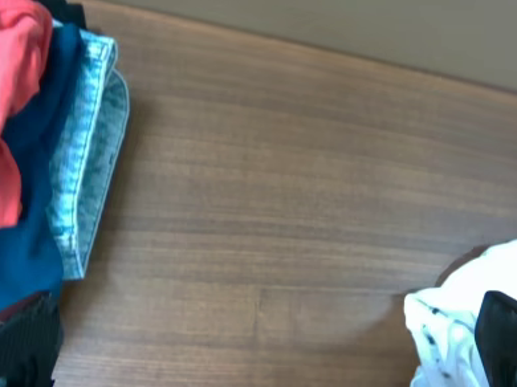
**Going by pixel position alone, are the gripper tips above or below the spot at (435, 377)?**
above

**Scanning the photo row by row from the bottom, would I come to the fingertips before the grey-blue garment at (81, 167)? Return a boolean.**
true

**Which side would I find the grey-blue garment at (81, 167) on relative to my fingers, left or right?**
left

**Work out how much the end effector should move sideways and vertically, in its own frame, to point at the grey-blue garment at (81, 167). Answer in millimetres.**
left by 139mm, then down by 70mm

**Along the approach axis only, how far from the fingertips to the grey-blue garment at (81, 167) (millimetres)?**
approximately 206mm

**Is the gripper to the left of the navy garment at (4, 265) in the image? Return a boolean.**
false

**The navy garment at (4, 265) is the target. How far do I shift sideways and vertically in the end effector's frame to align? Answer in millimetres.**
left by 168mm, then down by 106mm

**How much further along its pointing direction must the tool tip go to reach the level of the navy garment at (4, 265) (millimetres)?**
approximately 140mm

